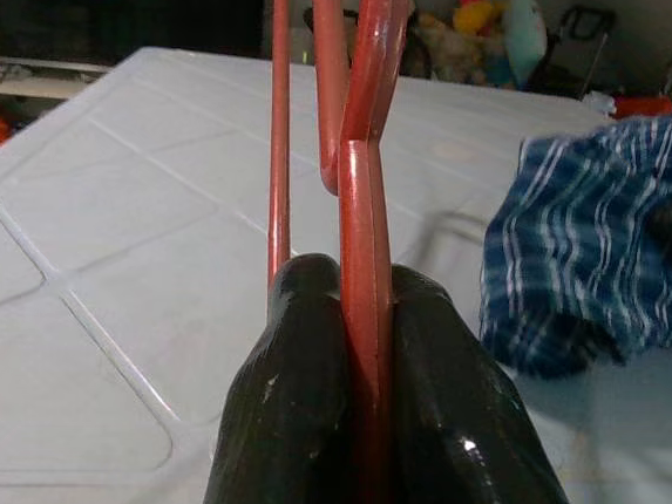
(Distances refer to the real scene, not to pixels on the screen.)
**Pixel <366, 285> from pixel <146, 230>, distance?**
24.8 centimeters

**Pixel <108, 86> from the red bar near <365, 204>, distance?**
58.1 centimeters

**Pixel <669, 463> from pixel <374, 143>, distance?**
20.0 centimeters

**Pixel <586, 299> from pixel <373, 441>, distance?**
17.3 centimeters

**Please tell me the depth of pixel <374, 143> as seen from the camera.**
8.9 centimeters

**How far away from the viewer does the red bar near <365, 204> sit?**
8.2 centimeters

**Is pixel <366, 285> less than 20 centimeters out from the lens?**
Yep

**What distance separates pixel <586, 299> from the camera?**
20.5 centimeters

